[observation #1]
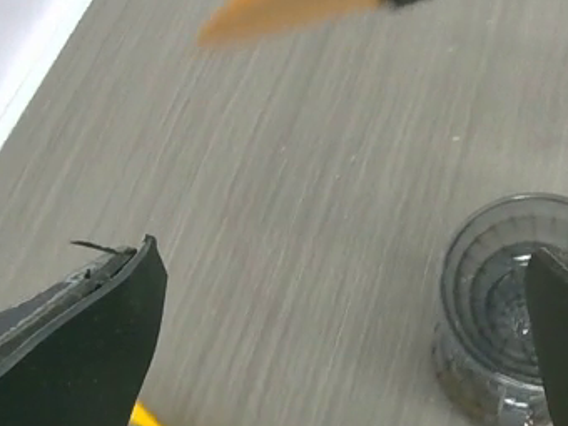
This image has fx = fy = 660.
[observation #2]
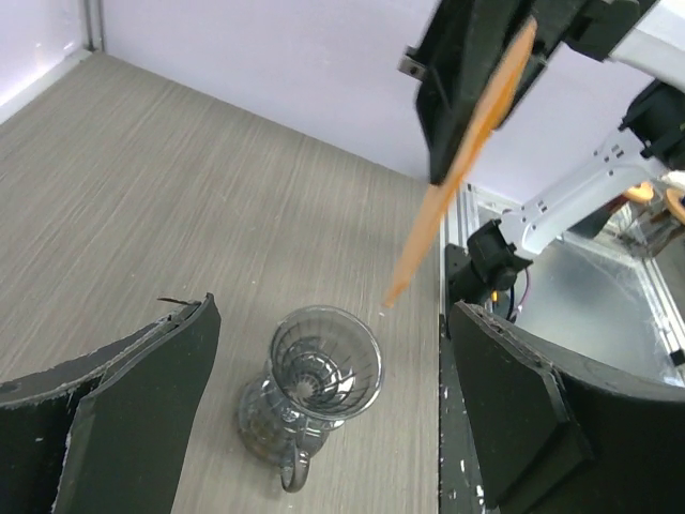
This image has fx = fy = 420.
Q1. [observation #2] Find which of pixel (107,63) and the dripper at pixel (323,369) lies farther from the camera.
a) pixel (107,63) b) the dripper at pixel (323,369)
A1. a

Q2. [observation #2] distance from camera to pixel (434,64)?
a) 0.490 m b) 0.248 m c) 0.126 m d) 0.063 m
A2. b

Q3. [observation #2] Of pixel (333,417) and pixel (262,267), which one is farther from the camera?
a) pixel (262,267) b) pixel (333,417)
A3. a

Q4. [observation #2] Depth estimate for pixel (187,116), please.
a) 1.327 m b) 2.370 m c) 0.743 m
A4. c

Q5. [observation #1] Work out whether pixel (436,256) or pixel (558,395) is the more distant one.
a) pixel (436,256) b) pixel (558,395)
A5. a

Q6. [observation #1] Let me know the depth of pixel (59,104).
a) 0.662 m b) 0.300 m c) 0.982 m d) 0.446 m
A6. a

